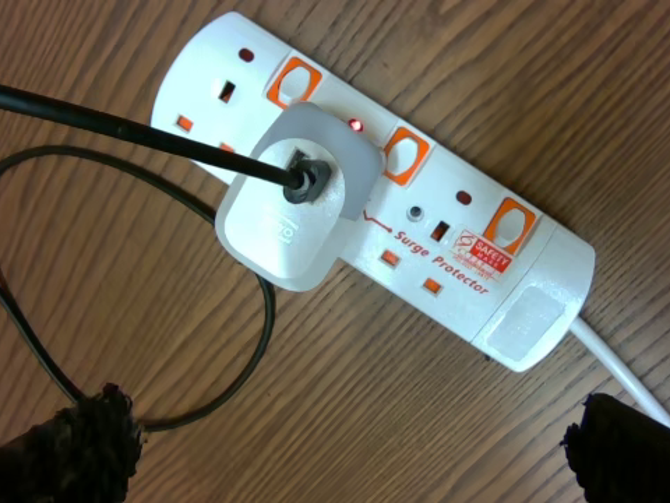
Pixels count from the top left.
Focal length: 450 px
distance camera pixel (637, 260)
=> 20.1 cm
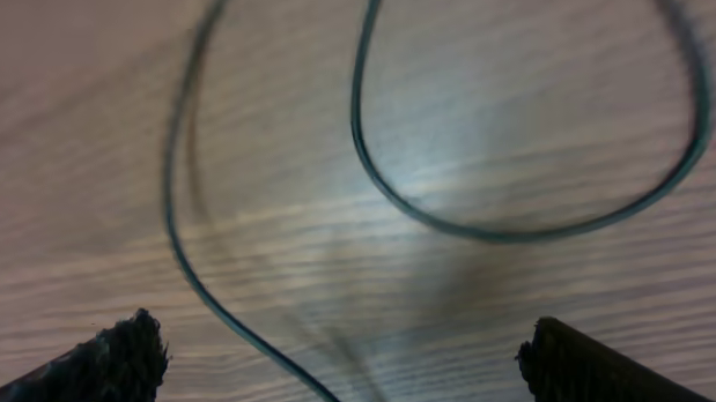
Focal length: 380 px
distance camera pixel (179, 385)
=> 21.0 cm
